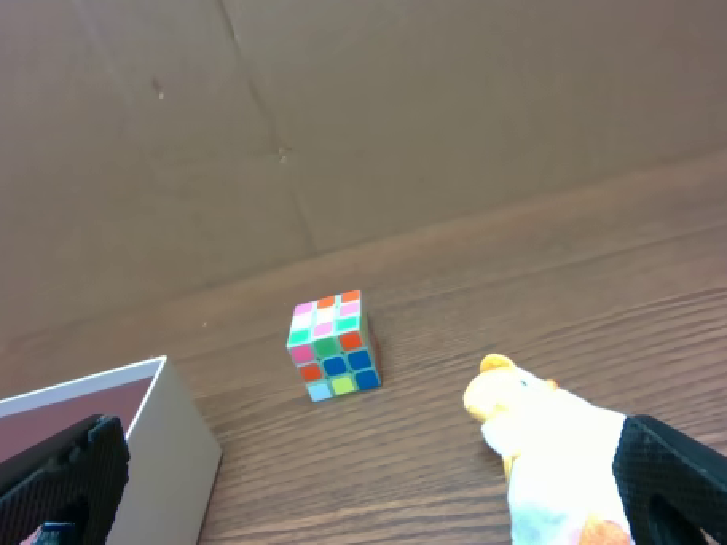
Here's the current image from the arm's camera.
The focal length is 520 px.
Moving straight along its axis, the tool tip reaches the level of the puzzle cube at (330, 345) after 24.4 cm.
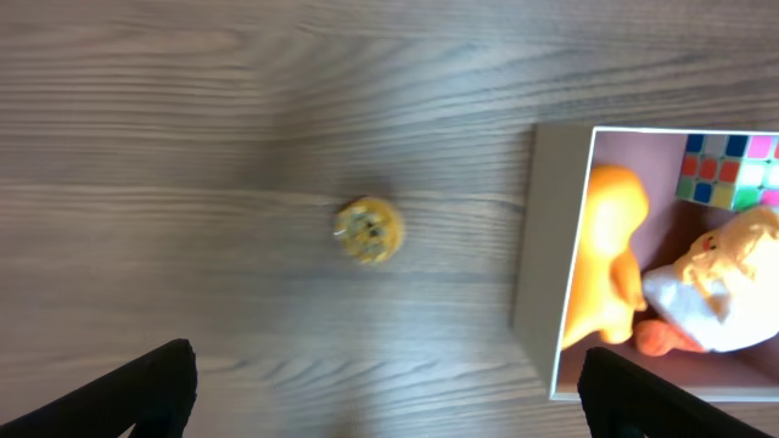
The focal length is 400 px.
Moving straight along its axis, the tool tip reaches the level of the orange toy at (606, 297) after 17.0 cm.
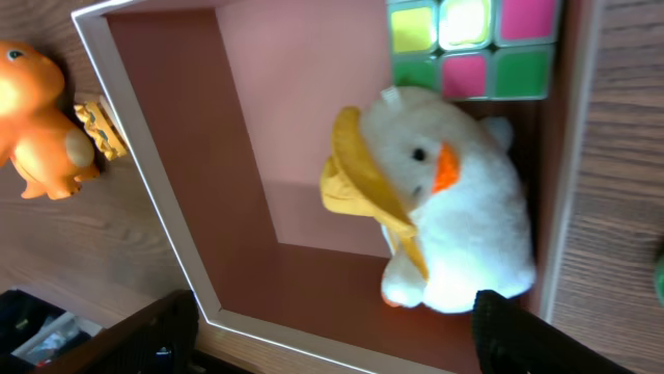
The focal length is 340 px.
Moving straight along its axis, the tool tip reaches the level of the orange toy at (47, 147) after 21.3 cm.
